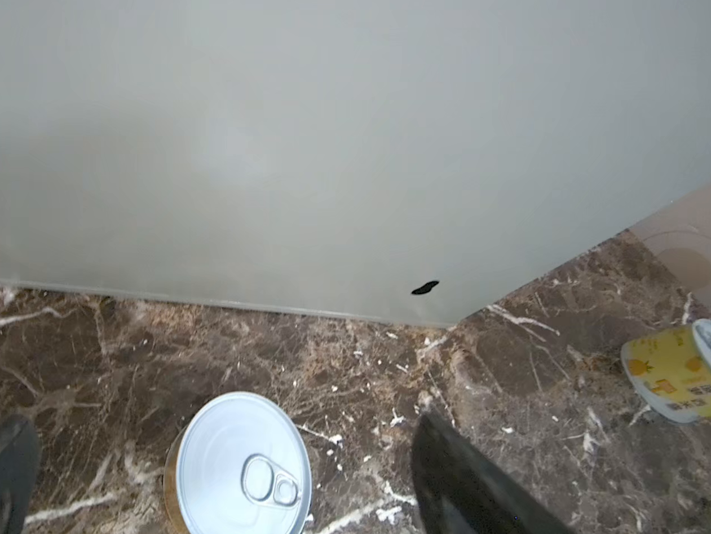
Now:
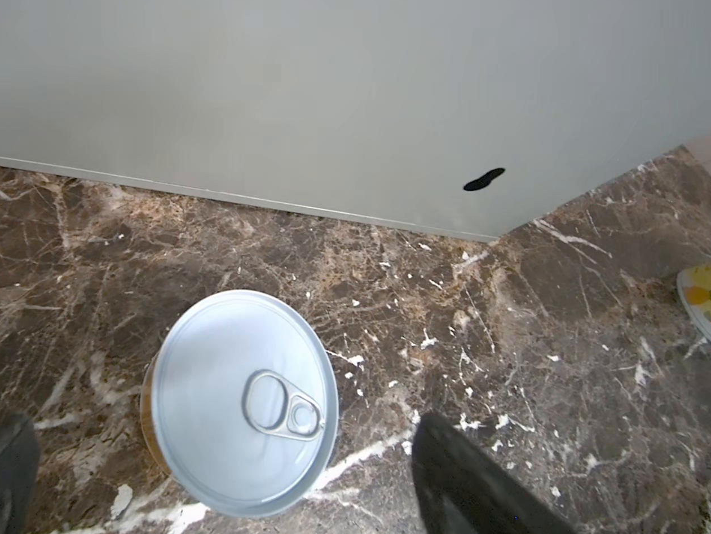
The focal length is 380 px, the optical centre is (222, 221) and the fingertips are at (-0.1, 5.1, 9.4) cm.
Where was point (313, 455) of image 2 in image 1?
[293, 520]
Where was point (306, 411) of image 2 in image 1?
[288, 486]
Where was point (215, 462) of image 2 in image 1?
[220, 528]
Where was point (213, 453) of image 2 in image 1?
[219, 521]
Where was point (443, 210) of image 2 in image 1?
[406, 304]
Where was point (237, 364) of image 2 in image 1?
[236, 450]
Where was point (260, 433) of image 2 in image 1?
[254, 504]
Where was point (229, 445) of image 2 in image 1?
[231, 514]
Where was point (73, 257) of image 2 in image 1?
[109, 361]
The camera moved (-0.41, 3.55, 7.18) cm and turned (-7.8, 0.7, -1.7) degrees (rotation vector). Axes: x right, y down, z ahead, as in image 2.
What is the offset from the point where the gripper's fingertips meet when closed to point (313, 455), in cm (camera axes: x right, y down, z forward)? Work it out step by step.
Same point in image 1: (293, 520)
Lens distortion: small
With the camera's turn undone = (293, 520) rotated by (7.8, -0.7, 1.7) degrees = (275, 445)
Shift in x = 275 - 313 = -38 px
Pixels from centre = 275 - 222 = 53 px
Depth = (focal length · move right - pixels from centre · move ahead) / shift = (380 · (-0.41) - 53 · 7.18) / (-38) = (-155.8 - 380.54) / (-38) = -536.34 / (-38) = 14.1 cm
Right of the camera ≈ 3.4 cm
Down from the camera ≈ 8.1 cm
From the fingertips = (right, down, depth) - fingertips = (3.4, 8.1, 14.1) - (-0.1, 5.1, 9.4) = (3.5, 3.0, 4.7) cm
Is that point where the fingertips would close? no
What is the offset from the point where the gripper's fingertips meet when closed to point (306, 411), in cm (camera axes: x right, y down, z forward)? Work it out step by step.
Same point in image 1: (288, 486)
Lens distortion: small
With the camera's turn undone = (288, 486) rotated by (7.8, -0.7, 1.7) degrees = (272, 417)
Shift in x = 272 - 306 = -34 px
Pixels from centre = 272 - 222 = 50 px
Depth = (focal length · move right - pixels from centre · move ahead) / shift = (380 · (-0.41) - 50 · 7.18) / (-34) = (-155.8 - 359) / (-34) = -514.8 / (-34) = 15.1 cm
Right of the camera ≈ 3.4 cm
Down from the camera ≈ 7.1 cm
From the fingertips = (right, down, depth) - fingertips = (3.4, 7.1, 15.1) - (-0.1, 5.1, 9.4) = (3.5, 2.0, 5.7) cm
Is that point where the fingertips would close? no
